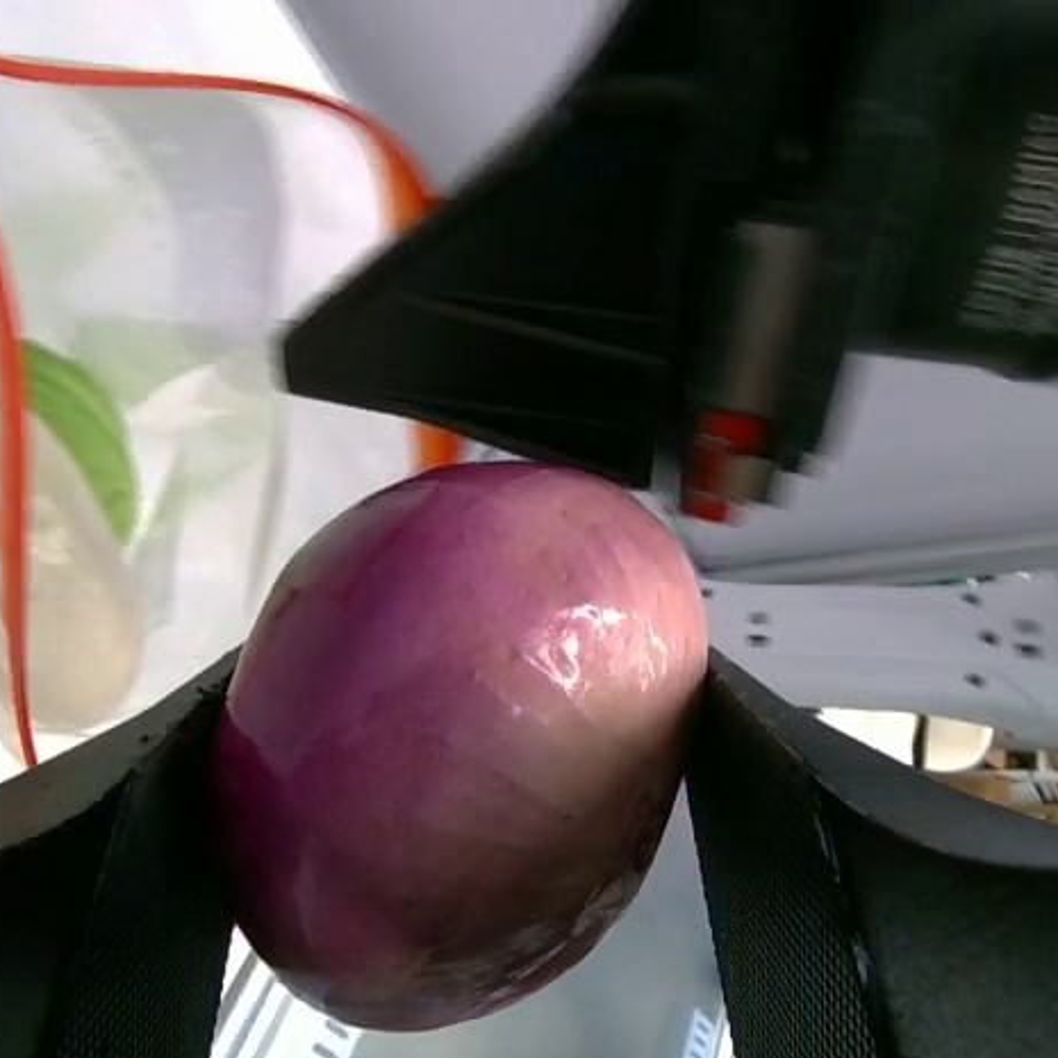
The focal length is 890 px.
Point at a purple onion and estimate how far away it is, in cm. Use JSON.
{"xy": [465, 740], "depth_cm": 9.2}
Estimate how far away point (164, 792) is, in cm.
9.4
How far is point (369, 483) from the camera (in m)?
0.52
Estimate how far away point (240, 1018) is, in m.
0.40
